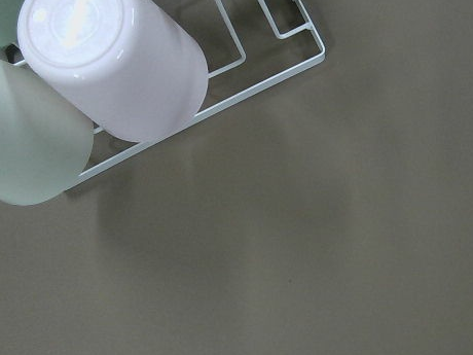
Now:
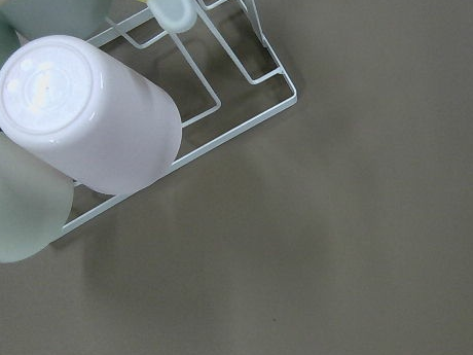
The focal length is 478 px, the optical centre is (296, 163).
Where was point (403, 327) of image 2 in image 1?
[420, 296]
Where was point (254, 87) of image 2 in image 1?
[280, 43]
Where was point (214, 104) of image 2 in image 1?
[239, 57]
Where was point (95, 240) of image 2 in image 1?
[110, 190]
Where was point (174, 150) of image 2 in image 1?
[198, 101]
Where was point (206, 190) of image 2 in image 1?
[226, 147]
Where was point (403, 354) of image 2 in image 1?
[419, 323]
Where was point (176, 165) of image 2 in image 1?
[197, 118]
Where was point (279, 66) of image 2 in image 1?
[307, 21]
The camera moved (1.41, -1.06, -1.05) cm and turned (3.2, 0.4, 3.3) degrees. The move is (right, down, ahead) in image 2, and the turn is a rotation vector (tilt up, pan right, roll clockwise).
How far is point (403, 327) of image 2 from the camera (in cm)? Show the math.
Match in image 1: (420, 296)
Lens distortion: small
Corrected for the turn = (420, 296) rotated by (-3.2, -0.4, -3.3) degrees = (427, 318)
Disparity in x = 427 - 403 = 24 px
Pixels from centre = 427 - 296 = 131 px
Depth = (focal length * move right - pixels from centre * move ahead) / disparity = (478 * 1.41 - 131 * (-1.05)) / 24 = (673.98 - (-137.55)) / 24 = 811.53 / 24 = 33.8 cm
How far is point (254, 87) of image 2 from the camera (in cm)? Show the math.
Match in image 1: (280, 43)
Lens distortion: small
Corrected for the turn = (280, 43) rotated by (-3.2, -0.4, -3.3) degrees = (271, 72)
Disparity in x = 271 - 254 = 17 px
Pixels from centre = 271 - 296 = -25 px
Depth = (focal length * move right - pixels from centre * move ahead) / disparity = (478 * 1.41 - (-25) * (-1.05)) / 17 = (673.98 - 26.25) / 17 = 647.73 / 17 = 38.1 cm
